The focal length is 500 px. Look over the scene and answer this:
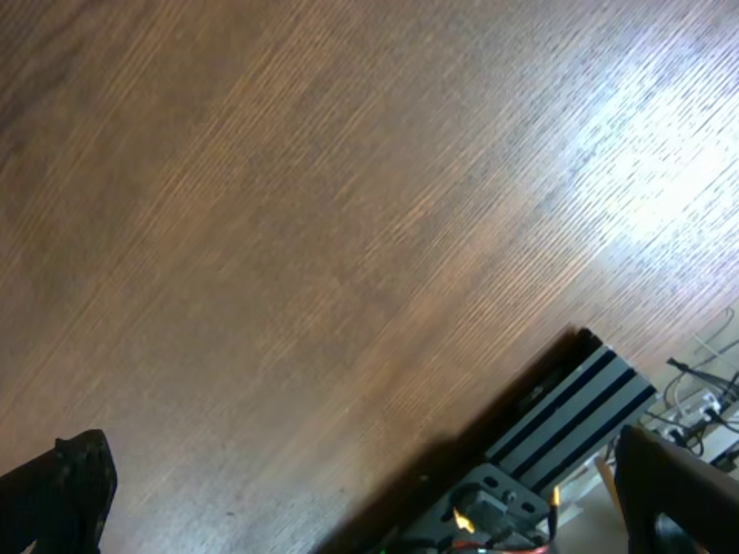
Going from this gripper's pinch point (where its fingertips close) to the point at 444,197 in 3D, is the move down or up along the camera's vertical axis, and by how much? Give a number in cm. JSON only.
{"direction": "up", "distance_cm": 7.9}

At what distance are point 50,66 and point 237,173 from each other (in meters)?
0.106

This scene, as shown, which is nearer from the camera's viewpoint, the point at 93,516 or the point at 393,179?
the point at 93,516

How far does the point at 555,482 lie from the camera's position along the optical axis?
32.1cm

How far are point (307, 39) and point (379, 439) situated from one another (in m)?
0.246

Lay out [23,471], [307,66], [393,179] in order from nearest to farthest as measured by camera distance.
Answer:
[23,471], [307,66], [393,179]

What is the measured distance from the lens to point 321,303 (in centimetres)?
29.8

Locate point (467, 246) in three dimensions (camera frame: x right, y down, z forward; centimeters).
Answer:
(5.6, -1.7, 29.0)

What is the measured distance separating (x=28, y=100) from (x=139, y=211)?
0.251 feet

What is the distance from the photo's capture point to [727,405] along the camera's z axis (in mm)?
1106

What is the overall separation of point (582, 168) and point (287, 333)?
0.636ft

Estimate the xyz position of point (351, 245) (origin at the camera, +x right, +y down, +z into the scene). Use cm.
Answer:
(-1.0, -1.8, 28.6)

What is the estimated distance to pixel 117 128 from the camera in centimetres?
25.7

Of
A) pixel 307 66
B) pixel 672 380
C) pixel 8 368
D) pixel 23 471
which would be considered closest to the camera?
pixel 23 471

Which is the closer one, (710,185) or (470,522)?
(710,185)

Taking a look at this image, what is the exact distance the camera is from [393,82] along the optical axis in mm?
257

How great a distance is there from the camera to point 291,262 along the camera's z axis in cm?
28.8

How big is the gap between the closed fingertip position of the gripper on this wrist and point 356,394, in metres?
0.230

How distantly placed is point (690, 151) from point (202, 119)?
0.868ft

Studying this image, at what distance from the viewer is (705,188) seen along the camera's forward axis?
28.5cm

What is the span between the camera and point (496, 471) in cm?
31.8

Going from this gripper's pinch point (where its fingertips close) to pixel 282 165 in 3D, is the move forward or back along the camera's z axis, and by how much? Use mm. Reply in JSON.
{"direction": "forward", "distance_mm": 174}

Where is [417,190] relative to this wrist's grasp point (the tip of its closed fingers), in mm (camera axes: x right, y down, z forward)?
(30, -83, 182)

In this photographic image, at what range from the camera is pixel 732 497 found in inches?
2.71

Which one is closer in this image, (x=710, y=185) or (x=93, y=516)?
(x=93, y=516)

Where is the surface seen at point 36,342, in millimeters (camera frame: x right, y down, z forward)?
(-204, 40, 297)

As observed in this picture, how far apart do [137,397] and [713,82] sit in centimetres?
37.8
